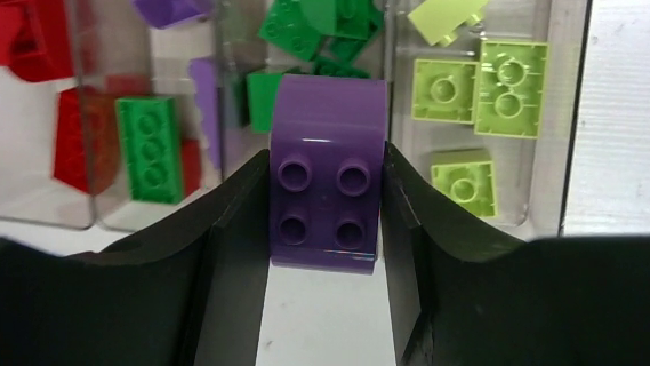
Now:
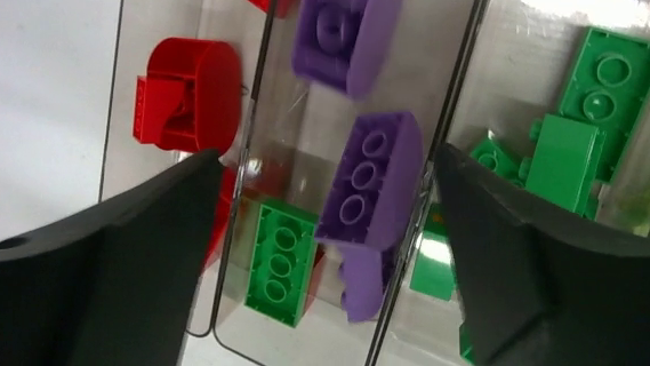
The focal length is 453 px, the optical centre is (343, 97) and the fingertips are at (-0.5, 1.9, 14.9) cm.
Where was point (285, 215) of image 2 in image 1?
[140, 103]
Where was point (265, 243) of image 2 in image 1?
[134, 137]
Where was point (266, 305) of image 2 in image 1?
[148, 194]
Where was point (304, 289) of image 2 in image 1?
[178, 171]
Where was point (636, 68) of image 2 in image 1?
out of view
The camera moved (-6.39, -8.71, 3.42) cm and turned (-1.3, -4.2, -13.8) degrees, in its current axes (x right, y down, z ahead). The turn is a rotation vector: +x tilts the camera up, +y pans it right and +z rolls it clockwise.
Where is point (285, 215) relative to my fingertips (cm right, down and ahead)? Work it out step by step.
Same point in image 1: (140, 103)
Lens distortion: small
Without the rotation = (140, 103) rotated by (1.3, 4.2, 13.8) degrees = (184, 49)
Parallax in y = 49 - 215 = -166 px
Pixels from centre = 49 - 97 = -48 px
Depth = (focal length × move down - pixels from centre × move ahead) / parallax = (453 × (-8.71) - (-48) × 3.42) / (-166) = (-3945.63 - (-164.16)) / (-166) = -3781.47 / (-166) = 22.8 cm
Right of the camera = (x - centre x) × depth / focal length = (285 - 343) × 22.8 / 453 = -2.9 cm
Down from the camera = (y - centre y) × depth / focal length = (215 - 97) × 22.8 / 453 = 5.9 cm
Offset = (right, down, depth) - fingertips = (-2.9, 5.9, 22.8) - (-0.5, 1.9, 14.9) = (-2.4, 4.0, 7.9) cm
Is that point where the fingertips would close? no
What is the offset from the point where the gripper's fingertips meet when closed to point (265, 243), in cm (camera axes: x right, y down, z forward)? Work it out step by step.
Same point in image 1: (134, 137)
Lens distortion: small
Without the rotation = (134, 137) rotated by (1.3, 4.2, 13.8) degrees = (171, 80)
Parallax in y = 80 - 243 = -163 px
Pixels from centre = 80 - 97 = -17 px
Depth = (focal length × move down - pixels from centre × move ahead) / parallax = (453 × (-8.71) - (-17) × 3.42) / (-163) = (-3945.63 - (-58.14)) / (-163) = -3887.49 / (-163) = 23.8 cm
Right of the camera = (x - centre x) × depth / focal length = (265 - 343) × 23.8 / 453 = -4.1 cm
Down from the camera = (y - centre y) × depth / focal length = (243 - 97) × 23.8 / 453 = 7.7 cm
Offset = (right, down, depth) - fingertips = (-4.1, 7.7, 23.8) - (-0.5, 1.9, 14.9) = (-3.6, 5.8, 8.9) cm
Is that point where the fingertips would close? no
